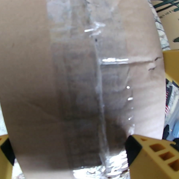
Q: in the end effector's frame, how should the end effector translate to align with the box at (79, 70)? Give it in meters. Right 0.011 metres and up 0.048 metres.
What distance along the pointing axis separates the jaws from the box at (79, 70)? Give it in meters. 0.017 metres.
